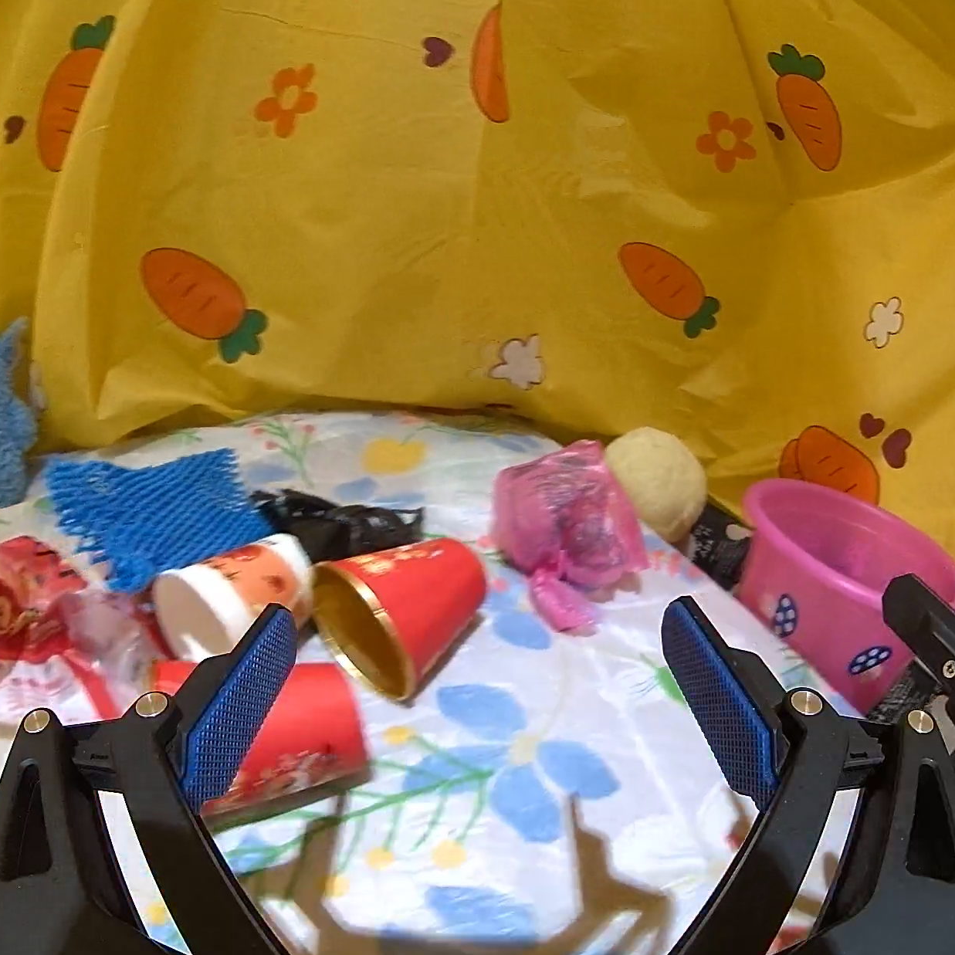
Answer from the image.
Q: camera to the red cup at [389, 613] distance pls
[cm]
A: Maybe 21.0 cm.
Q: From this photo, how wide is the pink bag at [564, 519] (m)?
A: Best guess: 0.094 m.
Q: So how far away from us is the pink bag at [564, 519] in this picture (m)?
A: Maybe 0.304 m.
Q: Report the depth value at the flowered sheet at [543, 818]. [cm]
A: Its depth is about 17.2 cm.
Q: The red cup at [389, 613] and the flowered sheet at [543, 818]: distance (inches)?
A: That's roughly 4.8 in.
